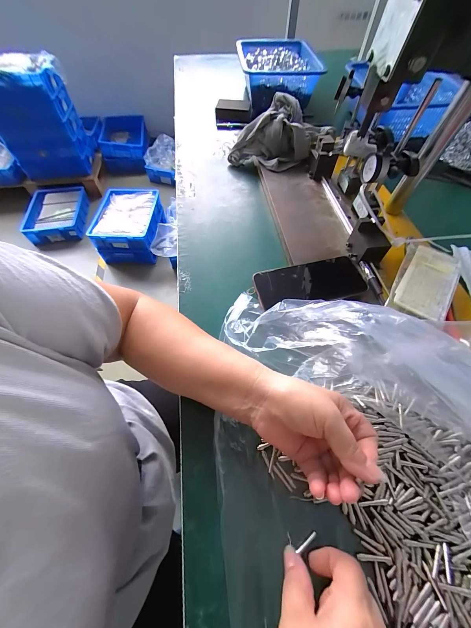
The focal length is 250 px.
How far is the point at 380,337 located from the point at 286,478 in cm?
19.5

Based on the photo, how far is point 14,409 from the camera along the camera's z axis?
0.518 feet

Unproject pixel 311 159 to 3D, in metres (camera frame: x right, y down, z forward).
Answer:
(0.160, -0.324, 0.516)

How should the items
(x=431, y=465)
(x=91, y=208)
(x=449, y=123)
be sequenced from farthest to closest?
(x=91, y=208) → (x=449, y=123) → (x=431, y=465)

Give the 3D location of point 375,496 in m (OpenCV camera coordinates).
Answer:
(0.143, 0.187, 0.253)

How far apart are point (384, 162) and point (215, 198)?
0.314m

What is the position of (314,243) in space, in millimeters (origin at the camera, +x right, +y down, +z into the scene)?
(136, -122, 424)

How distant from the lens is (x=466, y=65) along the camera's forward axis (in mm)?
277

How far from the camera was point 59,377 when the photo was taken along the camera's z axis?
205mm

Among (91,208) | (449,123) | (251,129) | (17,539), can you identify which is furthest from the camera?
(91,208)

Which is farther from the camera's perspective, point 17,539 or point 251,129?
point 251,129

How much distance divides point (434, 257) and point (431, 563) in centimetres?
36.4

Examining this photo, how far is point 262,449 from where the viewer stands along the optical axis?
27.5cm

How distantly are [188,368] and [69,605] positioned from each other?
17.9 cm

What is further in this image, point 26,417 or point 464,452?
point 464,452

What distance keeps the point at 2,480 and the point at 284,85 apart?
0.908 metres

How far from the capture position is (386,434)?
0.901 ft

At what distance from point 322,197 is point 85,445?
1.789 ft

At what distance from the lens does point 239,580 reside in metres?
0.223

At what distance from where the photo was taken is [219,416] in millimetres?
282

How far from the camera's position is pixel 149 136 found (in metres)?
2.258

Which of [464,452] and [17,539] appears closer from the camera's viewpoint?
[17,539]

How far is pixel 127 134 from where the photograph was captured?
2.128 m
